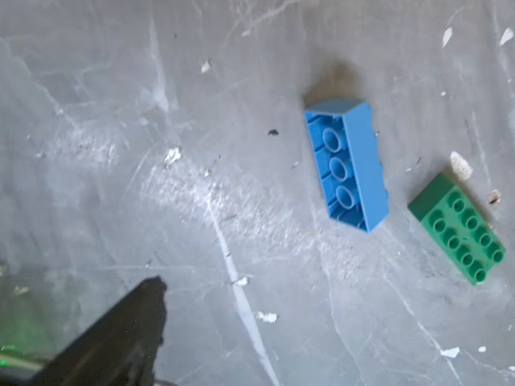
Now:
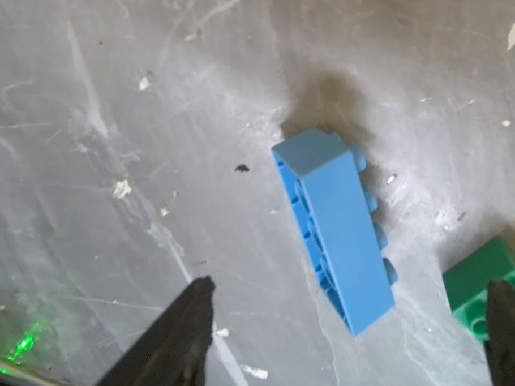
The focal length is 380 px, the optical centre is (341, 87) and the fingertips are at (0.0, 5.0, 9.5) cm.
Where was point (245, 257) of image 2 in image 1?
[269, 207]
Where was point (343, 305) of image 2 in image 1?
[364, 216]
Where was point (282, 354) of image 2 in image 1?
[289, 294]
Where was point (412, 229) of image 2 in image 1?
[390, 171]
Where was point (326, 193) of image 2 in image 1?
[354, 129]
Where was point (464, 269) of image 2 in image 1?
[422, 198]
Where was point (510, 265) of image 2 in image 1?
[452, 184]
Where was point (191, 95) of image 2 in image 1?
[241, 76]
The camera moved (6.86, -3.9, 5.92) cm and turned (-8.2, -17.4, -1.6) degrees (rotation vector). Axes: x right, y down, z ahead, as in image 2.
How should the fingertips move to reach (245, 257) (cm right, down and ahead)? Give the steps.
In image 1: (269, 207)
Lens distortion: small
Corrected for the turn = (269, 207) rotated by (8.2, 17.4, 1.6) degrees = (384, 148)
Parallax in x = 384 − 245 = 139 px
Pixels from centre = 384 − 341 = 43 px
Depth = (focal length × move right − pixels from centre × move ahead) ÷ parallax = (380 × 6.86 − 43 × 5.92) ÷ 139 = (2606.8 − 254.56) ÷ 139 = 2352.24 ÷ 139 = 16.9 cm
Right of the camera ≈ -4.3 cm
Down from the camera ≈ 7.1 cm
From the fingertips = (right, down, depth) − fingertips = (-4.3, 7.1, 16.9) − (0.0, 5.0, 9.5) = (-4.3, 2.1, 7.4) cm
Between the fingers? no
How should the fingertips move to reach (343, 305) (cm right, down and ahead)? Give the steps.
In image 1: (364, 216)
Lens distortion: small
Corrected for the turn = (364, 216) rotated by (8.2, 17.4, 1.6) degrees = (480, 166)
Parallax in y = 166 − 305 = -139 px
Pixels from centre = 166 − 87 = 79 px
Depth = (focal length × move down − pixels from centre × move ahead) ÷ parallax = (380 × (-3.9) − 79 × 5.92) ÷ (-139) = (-1482 − 467.68) ÷ (-139) = -1949.68 ÷ (-139) = 14.0 cm
Right of the camera ≈ 0.1 cm
Down from the camera ≈ 7.5 cm
From the fingertips = (right, down, depth) − fingertips = (0.1, 7.5, 14.0) − (0.0, 5.0, 9.5) = (0.1, 2.5, 4.5) cm
Between the fingers? no
